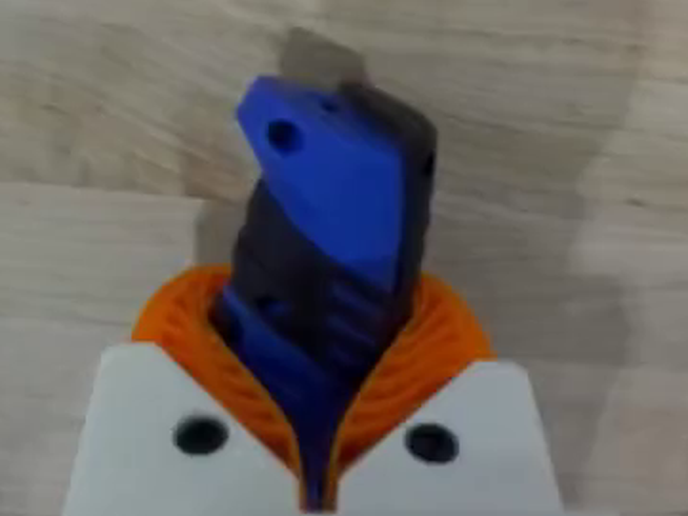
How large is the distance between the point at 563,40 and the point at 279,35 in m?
0.078

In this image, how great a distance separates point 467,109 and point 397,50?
27 mm

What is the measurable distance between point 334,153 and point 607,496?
0.583ft

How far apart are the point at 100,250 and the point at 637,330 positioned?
175mm

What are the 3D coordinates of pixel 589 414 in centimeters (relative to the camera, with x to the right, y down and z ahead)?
(8.4, 5.4, 24.8)

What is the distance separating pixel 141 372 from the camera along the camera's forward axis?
0.472 feet

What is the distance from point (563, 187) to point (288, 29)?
0.307 ft

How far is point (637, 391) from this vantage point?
0.805 ft

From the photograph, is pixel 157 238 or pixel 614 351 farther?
pixel 614 351

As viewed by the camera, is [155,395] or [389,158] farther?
[389,158]

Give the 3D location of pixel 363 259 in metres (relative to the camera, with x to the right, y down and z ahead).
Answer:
(0.004, 0.000, 0.170)

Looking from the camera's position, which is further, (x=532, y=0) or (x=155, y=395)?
(x=532, y=0)

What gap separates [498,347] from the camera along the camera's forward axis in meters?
0.235

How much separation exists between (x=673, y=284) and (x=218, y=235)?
145mm

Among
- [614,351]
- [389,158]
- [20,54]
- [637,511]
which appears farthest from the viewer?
[637,511]

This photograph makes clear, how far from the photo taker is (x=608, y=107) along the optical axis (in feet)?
0.672

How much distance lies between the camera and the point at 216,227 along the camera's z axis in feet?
0.693

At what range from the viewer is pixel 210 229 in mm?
211

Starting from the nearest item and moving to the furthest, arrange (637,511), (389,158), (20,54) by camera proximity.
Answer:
(389,158), (20,54), (637,511)

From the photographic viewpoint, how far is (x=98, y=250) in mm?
212

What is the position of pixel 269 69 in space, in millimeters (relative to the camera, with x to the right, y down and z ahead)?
(-21, -53, 194)

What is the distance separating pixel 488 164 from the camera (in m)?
0.209

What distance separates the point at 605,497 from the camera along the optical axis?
0.863 feet
